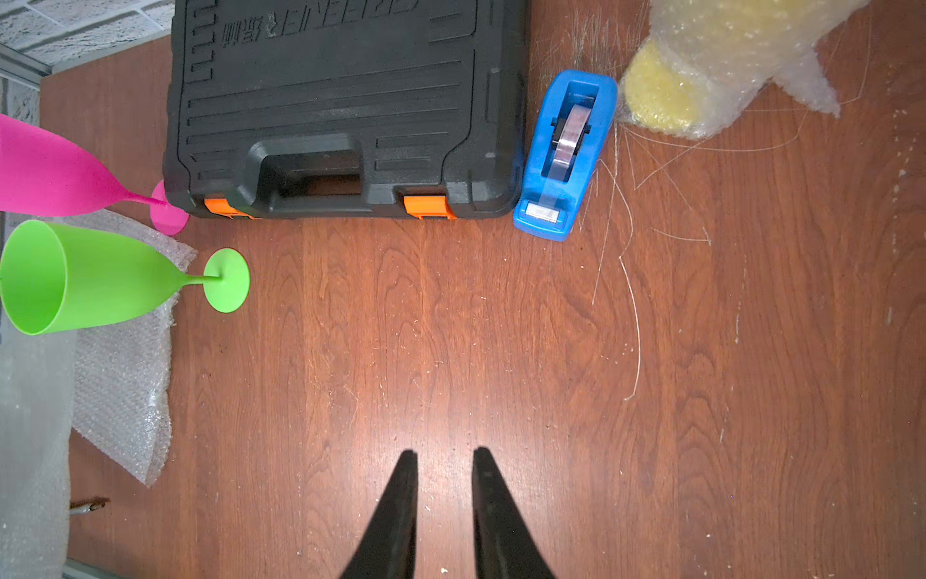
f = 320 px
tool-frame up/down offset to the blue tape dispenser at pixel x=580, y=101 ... up by 9.5 cm
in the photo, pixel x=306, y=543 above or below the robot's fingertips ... below
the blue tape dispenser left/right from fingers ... right by 10.3 cm
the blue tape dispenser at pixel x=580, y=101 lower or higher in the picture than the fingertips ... higher
